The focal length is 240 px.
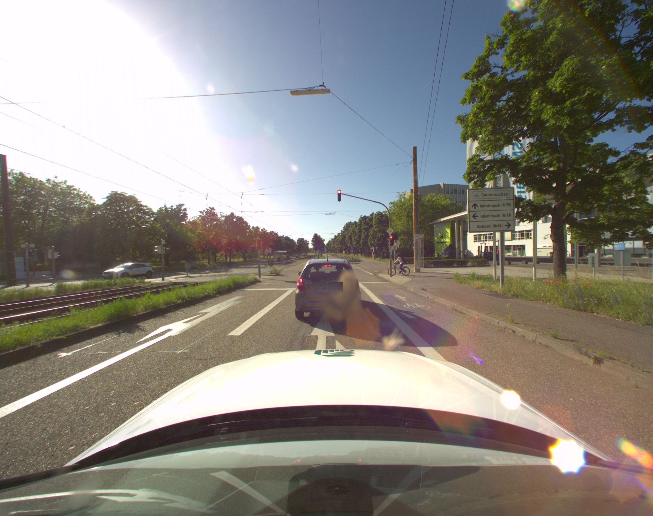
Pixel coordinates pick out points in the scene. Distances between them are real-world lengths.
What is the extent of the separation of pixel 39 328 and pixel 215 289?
6115 millimetres

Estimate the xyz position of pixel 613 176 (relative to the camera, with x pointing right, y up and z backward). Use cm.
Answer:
(999, 280, -863)

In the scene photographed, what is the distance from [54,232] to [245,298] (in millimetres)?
55215

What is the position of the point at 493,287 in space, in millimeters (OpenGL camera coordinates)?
(7149, -1365, -10768)

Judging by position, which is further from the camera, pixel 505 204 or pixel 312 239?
pixel 312 239

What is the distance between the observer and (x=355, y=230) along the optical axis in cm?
7965

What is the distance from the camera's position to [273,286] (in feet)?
44.0

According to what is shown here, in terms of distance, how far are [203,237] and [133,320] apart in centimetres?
4696

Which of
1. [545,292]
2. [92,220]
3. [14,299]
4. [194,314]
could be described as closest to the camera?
[194,314]

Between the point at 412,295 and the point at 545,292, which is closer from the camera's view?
the point at 545,292

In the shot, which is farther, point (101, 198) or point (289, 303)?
point (101, 198)

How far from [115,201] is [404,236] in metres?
53.0

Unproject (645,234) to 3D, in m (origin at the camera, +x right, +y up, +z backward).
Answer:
(11.72, 0.80, -9.10)

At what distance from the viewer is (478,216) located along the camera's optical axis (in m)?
10.1

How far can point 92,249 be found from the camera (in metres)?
35.8

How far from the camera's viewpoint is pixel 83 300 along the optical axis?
1019 cm

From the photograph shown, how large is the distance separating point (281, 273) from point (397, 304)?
17920 millimetres

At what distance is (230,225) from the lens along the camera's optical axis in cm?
6967

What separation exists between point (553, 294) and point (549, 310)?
5.17 feet

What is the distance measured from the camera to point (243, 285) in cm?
1344

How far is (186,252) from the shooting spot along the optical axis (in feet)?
184

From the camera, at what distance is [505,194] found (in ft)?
32.9

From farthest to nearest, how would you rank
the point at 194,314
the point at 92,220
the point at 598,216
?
the point at 92,220 → the point at 598,216 → the point at 194,314
